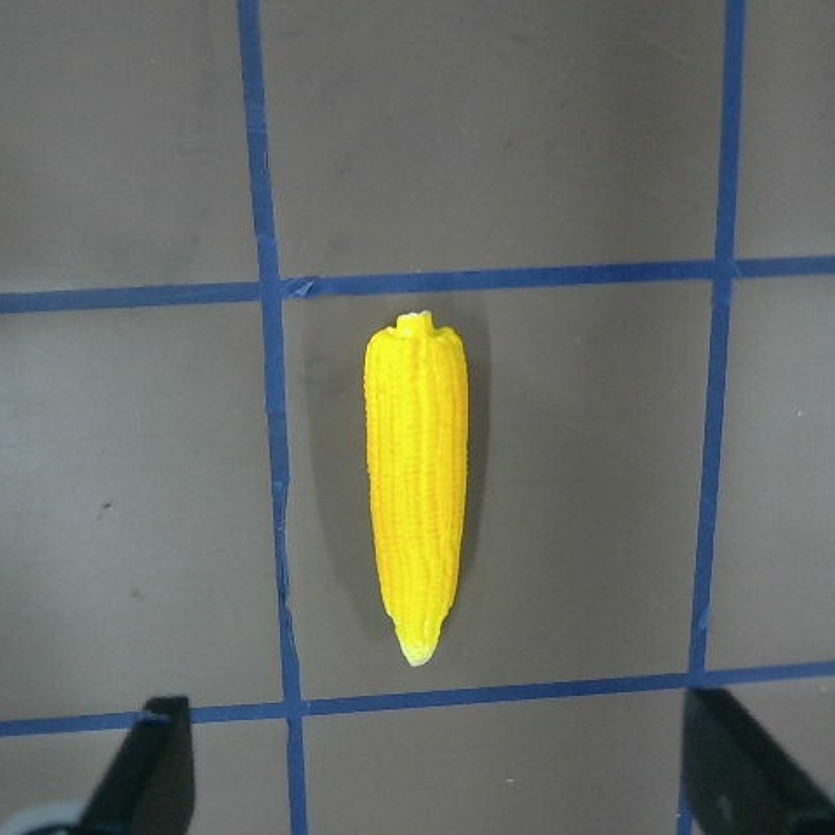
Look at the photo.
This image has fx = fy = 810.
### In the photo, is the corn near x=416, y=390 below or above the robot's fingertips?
In the photo, the corn near x=416, y=390 is above the robot's fingertips.

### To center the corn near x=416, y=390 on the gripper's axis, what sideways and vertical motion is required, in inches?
You'd move 0.3 in right and 1.9 in up.

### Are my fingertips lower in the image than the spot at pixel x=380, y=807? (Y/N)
N.

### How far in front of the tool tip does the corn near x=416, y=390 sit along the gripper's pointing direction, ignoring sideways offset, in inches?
Looks like 8.9 in.

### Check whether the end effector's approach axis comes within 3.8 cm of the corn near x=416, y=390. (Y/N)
N

